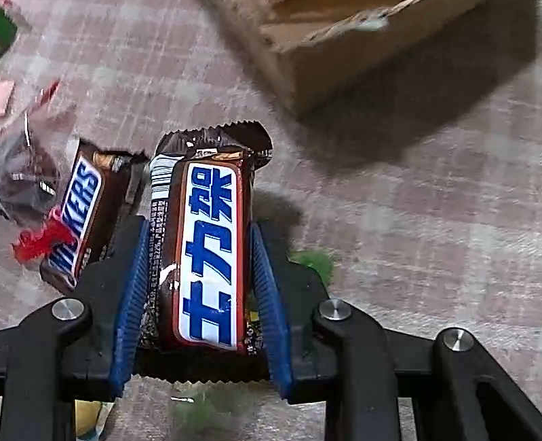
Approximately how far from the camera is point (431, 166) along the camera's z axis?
168 millimetres

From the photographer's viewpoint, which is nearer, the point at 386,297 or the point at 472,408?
the point at 472,408

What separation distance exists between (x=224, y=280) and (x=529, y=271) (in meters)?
0.135

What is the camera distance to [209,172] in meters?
0.119

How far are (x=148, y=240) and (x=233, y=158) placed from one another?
35 mm

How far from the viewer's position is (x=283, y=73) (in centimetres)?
12.9

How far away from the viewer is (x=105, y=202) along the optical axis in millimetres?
162

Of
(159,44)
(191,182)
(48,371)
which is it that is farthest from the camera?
(159,44)

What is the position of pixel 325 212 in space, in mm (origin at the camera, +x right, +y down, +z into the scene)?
(22, -3, 172)

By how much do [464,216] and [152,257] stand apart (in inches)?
4.93

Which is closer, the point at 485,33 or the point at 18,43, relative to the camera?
the point at 485,33

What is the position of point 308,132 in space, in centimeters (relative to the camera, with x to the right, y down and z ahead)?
(1.6, -3.7, 17.6)

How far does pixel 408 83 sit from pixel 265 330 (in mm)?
130

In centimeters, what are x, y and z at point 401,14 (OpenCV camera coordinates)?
(4.2, -6.0, 11.3)

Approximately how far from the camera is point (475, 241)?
0.162m

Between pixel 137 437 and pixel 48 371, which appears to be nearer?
pixel 48 371

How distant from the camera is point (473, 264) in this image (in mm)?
161

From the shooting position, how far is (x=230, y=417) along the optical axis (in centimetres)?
16.6

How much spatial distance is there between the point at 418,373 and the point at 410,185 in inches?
4.13

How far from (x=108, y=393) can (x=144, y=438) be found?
0.125 metres

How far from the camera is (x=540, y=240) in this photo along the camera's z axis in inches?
6.20

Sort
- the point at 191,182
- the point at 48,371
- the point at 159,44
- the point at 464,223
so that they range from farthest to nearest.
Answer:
the point at 159,44 → the point at 464,223 → the point at 191,182 → the point at 48,371

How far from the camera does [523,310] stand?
0.155 metres
